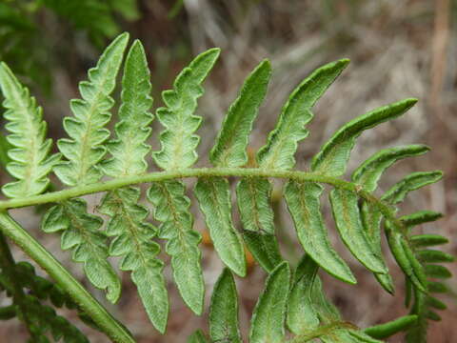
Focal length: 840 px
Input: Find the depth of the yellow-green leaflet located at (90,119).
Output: Its depth is about 11.3 centimeters.
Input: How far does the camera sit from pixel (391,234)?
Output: Looks like 11.4 centimeters.
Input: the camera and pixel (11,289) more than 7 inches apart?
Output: nope
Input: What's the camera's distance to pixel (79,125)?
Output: Around 11.4 centimeters.
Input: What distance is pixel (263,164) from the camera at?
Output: Depth: 11.2 centimeters.
